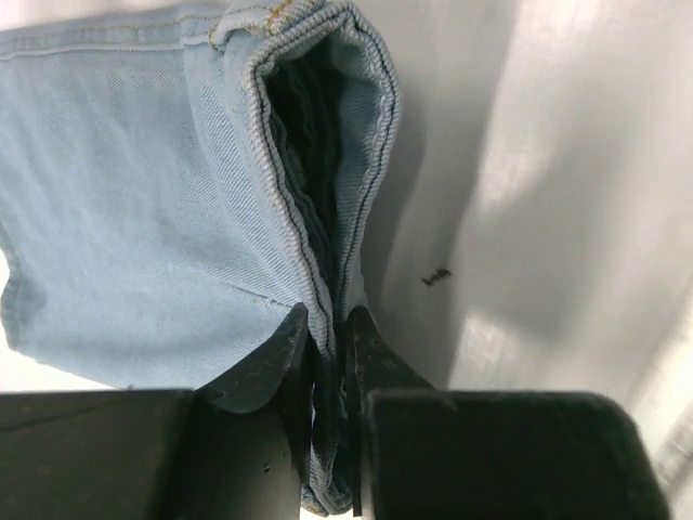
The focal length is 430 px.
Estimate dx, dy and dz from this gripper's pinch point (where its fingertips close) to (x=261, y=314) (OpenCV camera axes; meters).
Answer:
(-0.034, 0.009, 0.046)

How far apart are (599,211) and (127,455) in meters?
0.129

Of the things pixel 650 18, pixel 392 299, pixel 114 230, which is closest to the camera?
pixel 650 18

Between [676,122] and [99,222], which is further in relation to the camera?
[99,222]

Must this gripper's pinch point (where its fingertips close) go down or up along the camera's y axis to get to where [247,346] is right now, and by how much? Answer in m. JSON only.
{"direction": "down", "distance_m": 0.026}

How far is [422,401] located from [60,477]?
0.027 m

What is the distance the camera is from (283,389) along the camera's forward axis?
0.075 metres

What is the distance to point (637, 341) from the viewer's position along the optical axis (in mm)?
123

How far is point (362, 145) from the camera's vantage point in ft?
0.422

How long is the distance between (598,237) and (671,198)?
0.78 inches

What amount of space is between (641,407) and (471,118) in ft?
0.344

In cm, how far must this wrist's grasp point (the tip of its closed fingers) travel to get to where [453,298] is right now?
4.5

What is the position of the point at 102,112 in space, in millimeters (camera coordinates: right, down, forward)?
(-133, -80, 228)

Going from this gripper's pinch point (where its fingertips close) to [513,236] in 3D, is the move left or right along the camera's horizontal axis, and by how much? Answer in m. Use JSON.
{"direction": "right", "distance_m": 0.060}

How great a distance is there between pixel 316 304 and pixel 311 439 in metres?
0.038

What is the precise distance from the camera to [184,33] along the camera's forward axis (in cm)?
18.1

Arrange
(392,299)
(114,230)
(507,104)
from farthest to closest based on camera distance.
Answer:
(114,230) → (392,299) → (507,104)

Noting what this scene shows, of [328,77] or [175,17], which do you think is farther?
[175,17]

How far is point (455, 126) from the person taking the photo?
0.450 feet

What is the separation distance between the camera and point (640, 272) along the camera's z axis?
4.64 inches

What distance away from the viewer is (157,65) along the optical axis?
0.653 feet

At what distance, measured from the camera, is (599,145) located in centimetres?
11.6

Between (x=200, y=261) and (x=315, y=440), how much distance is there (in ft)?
0.413

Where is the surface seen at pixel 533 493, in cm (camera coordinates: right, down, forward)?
(1.3, 1.6, 2.8)

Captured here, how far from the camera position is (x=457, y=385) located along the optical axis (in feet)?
0.535

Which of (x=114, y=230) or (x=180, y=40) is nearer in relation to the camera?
(x=180, y=40)

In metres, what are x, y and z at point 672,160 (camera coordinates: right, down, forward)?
(0.085, -0.025, 0.108)
